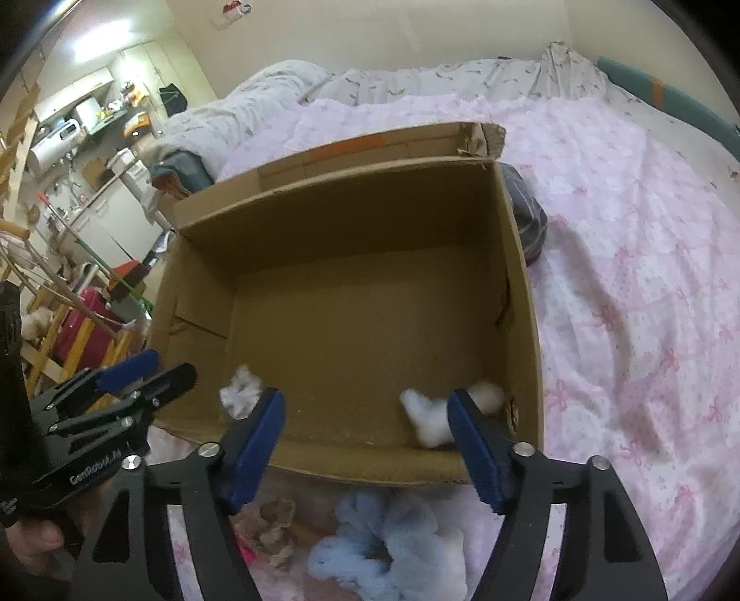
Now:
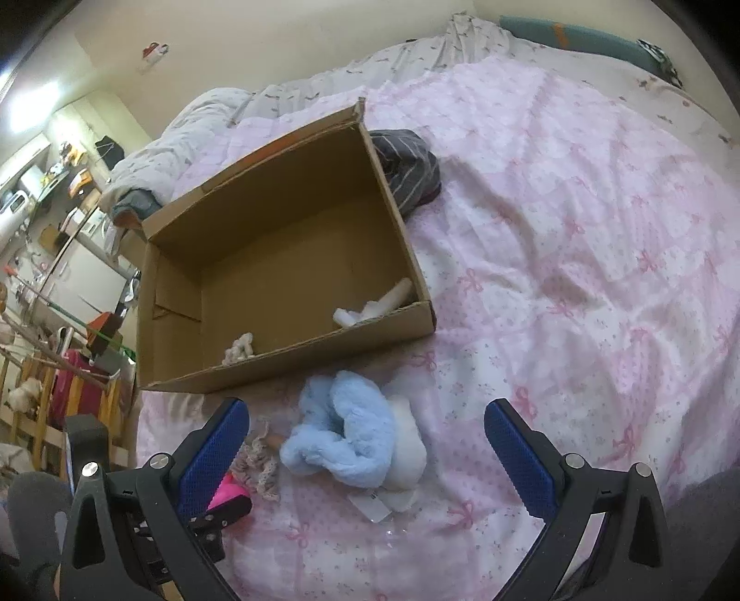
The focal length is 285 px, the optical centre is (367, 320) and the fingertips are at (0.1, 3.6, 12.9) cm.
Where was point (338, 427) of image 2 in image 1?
[381, 553]
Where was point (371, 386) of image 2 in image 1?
[428, 519]
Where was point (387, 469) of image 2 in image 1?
out of view
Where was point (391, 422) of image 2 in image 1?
[444, 571]
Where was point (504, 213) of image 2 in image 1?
[607, 315]
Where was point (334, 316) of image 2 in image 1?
[401, 398]
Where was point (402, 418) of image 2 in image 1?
[454, 562]
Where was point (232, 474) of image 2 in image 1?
[238, 537]
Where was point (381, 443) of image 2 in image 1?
[430, 594]
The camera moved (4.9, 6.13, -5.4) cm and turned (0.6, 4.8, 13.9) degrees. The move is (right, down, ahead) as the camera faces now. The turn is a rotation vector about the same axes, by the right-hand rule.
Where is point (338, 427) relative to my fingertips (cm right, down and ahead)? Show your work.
Match in image 1: (381, 553)
Lens distortion: too large to triangulate
Depth by eye ≈ 18.4 cm
Right of the camera ≈ -2.0 cm
Down from the camera ≈ 7.3 cm
Offset = (right, down, depth) - fingertips = (-2.0, 7.3, 18.4) - (0.1, 3.6, 12.9) = (-2.1, 3.7, 5.5) cm
Between the fingers? no
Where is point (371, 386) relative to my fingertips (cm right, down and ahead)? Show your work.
Match in image 1: (428, 519)
Lens distortion: too large to triangulate
Depth by eye ≈ 17.2 cm
Right of the camera = (x - centre x) * depth / focal length = (371 - 367) * 17.2 / 285 = 0.2 cm
Down from the camera = (y - centre y) * depth / focal length = (386 - 320) * 17.2 / 285 = 4.0 cm
Offset = (right, down, depth) - fingertips = (0.2, 4.0, 17.2) - (0.1, 3.6, 12.9) = (0.1, 0.4, 4.3) cm
Between the fingers? no
